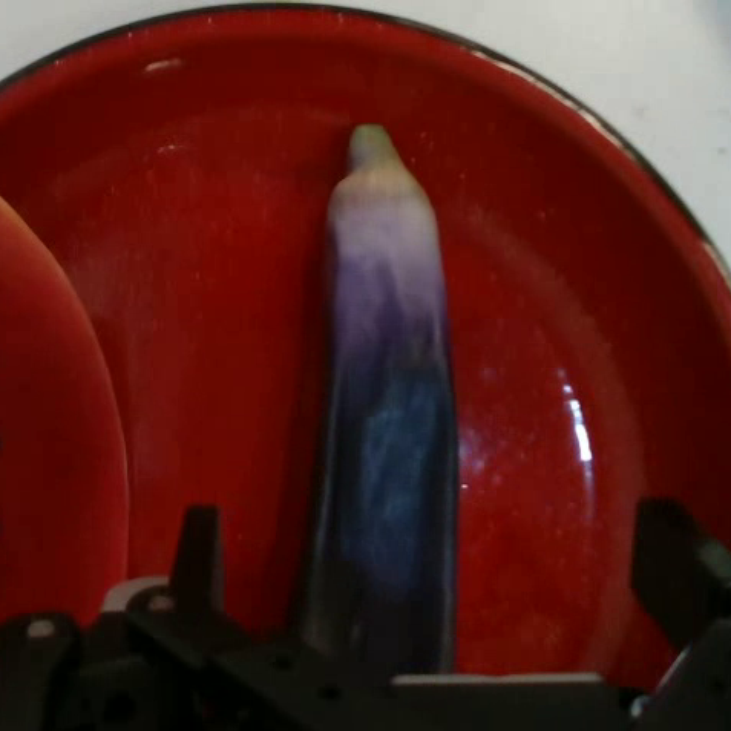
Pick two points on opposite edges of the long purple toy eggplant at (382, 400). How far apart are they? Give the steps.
True size ~ 2.8 cm
Opposite edges: (329, 399), (452, 403)
Size in pixels = sqrt((452 - 329)**2 + (403 - 399)**2) = 123 px
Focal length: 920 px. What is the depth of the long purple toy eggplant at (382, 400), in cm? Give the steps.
Depth = focal length * true size / size in pixels = 920 * 2.8 / 123 = 20.9 cm
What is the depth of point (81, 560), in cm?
21.7
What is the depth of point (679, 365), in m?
0.23
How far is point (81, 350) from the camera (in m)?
0.22
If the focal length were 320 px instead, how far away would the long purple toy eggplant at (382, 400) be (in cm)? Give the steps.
Depth = focal length * true size / size in pixels = 320 * 2.8 / 123 = 7.3 cm
